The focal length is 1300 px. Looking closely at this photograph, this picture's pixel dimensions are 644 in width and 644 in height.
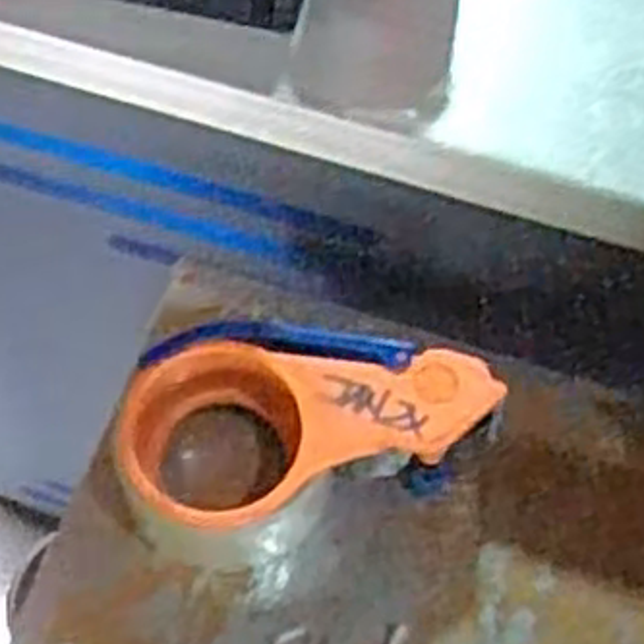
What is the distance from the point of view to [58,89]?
0.607 meters

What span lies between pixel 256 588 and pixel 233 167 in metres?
0.198

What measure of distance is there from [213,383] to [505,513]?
0.452ft

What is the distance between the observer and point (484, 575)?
0.567 m

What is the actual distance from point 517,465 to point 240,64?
215mm

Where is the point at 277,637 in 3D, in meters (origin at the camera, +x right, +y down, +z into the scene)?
(-0.019, 0.130, 0.550)

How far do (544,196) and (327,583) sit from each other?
18.7cm

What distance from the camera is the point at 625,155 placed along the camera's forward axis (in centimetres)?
55.1

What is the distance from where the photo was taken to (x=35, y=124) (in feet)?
2.122

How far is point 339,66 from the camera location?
0.577 m

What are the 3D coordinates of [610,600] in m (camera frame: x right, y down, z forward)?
(0.119, 0.115, 0.568)

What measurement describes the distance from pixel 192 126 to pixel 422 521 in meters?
0.206

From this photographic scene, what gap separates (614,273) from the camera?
23.89 inches

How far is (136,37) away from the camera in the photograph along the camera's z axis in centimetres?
57.7

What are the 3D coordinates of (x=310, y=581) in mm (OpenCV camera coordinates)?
(-6, 109, 563)

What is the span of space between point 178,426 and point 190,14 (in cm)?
18.6

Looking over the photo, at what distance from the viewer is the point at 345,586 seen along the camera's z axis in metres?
0.561

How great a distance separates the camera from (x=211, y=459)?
599 millimetres
